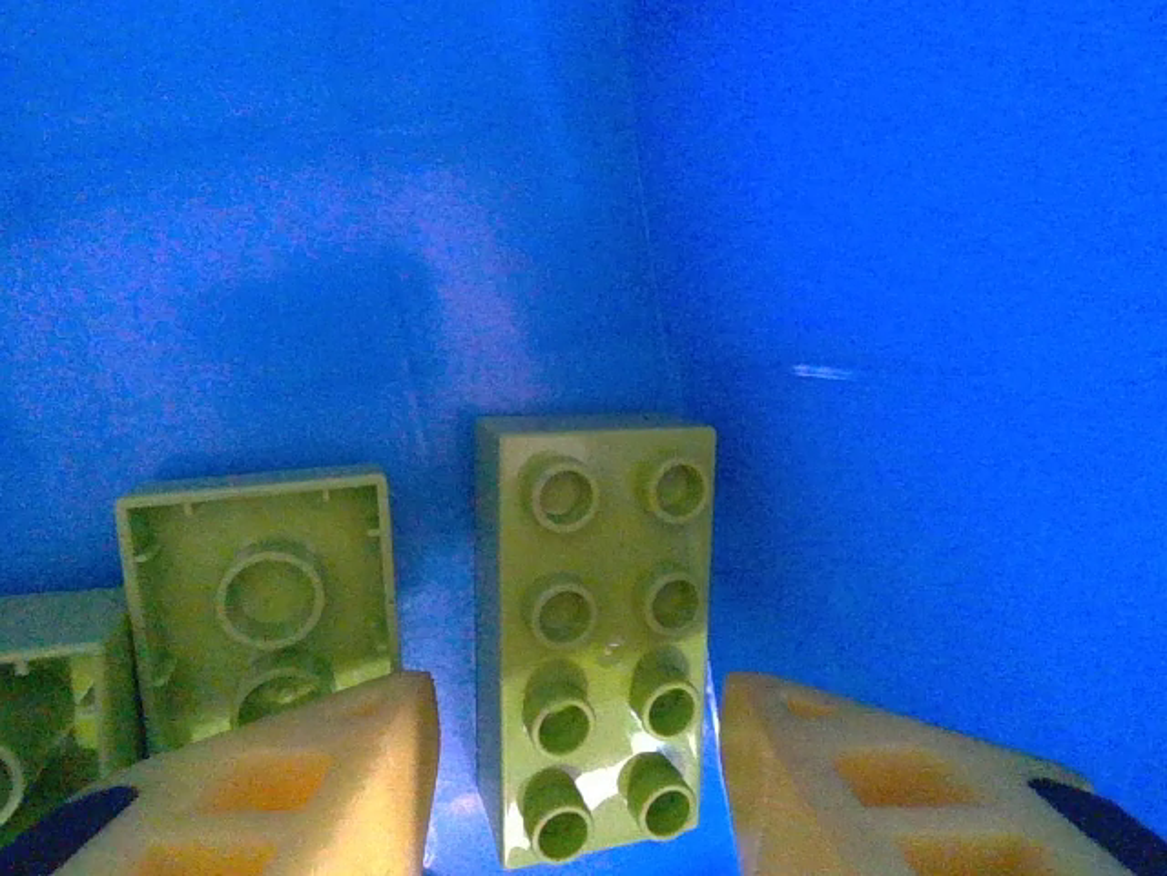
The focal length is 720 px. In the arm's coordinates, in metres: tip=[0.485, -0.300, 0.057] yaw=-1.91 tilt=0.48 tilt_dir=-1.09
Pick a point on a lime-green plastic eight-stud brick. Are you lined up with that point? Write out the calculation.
Lime-green plastic eight-stud brick: at (593, 623)
Where the gripper would land: (563, 691)
Gap right in the picture ~ 0.004 m
Gap up in the picture ~ 0.010 m
Picture right, in the arm's axes = (cos(yaw), sin(yaw)) = (cos(-1.91), sin(-1.91)) = (-0.333, -0.943)
Picture up, in the arm's axes = (-sin(yaw), cos(yaw)) = (0.943, -0.333)
Move = gap right * picture right + gap up * picture up = 0.004 * (-0.333, -0.943) + 0.010 * (0.943, -0.333) = (0.008, -0.007) m
Target = tip + move = (0.485, -0.300) + (0.008, -0.007) = (0.493, -0.307) m
Distance to move = sqrt(0.008**2 + (-0.007)**2) = 0.011 m
Lined up (within 0.02 m)? 0.011 < 0.02, so yes
